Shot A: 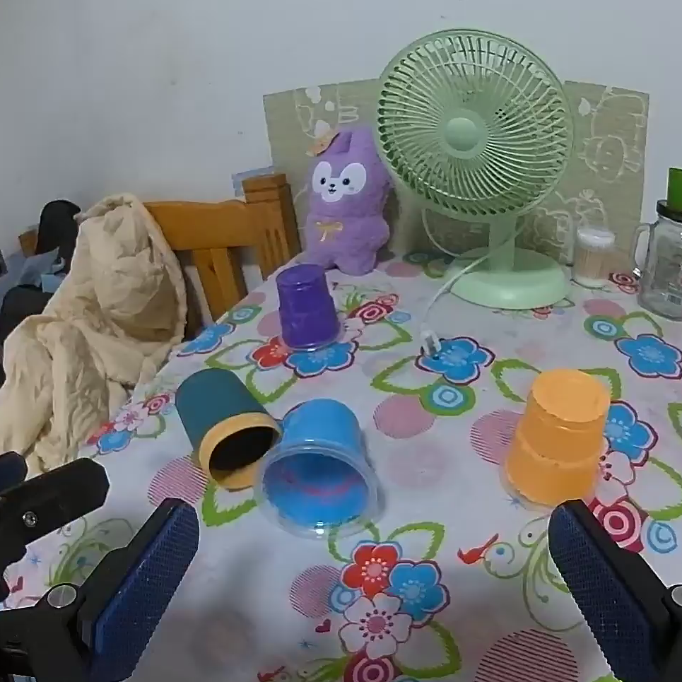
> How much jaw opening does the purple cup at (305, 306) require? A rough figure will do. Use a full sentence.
Measured across, the purple cup at (305, 306) comes to 6 cm.
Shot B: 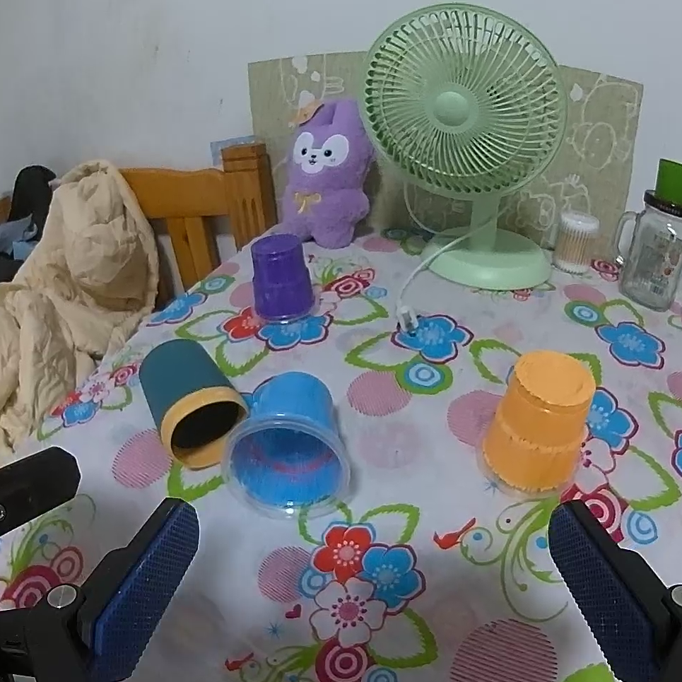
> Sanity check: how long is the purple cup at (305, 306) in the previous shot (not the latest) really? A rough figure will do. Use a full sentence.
Physically, the purple cup at (305, 306) in the previous shot (not the latest) is about 9 cm in length.
